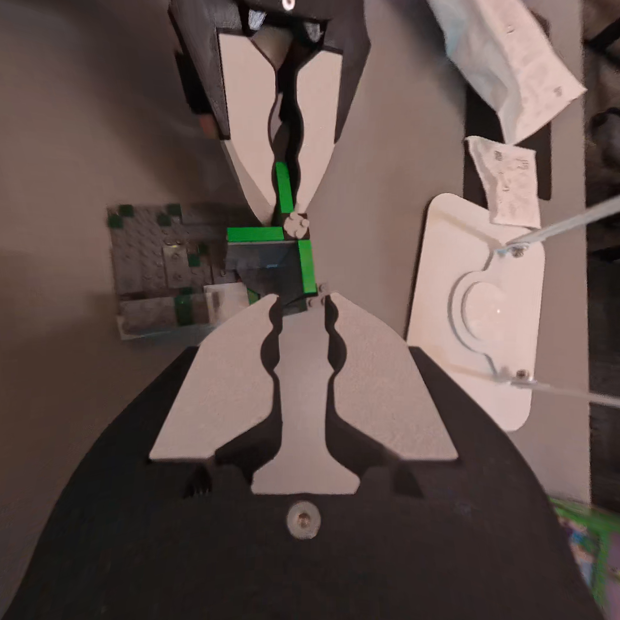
Estimate the distance from the camera to the spot at (x=22, y=504). Roughly is fine.
=> 18 centimetres
Which of the spot at (x=399, y=474) and the studded grey baseplate at pixel (x=145, y=243) is the camera farther from?
=> the studded grey baseplate at pixel (x=145, y=243)
What depth does the camera see the spot at (x=5, y=282) at? Roughly is fine.
=> 18 centimetres
The spot at (x=385, y=247) is how far from the studded grey baseplate at pixel (x=145, y=243)? Roughly is fine.
=> 21 centimetres
What distance separates the spot at (x=385, y=247) from the camera? Roughly is fine.
=> 28 centimetres
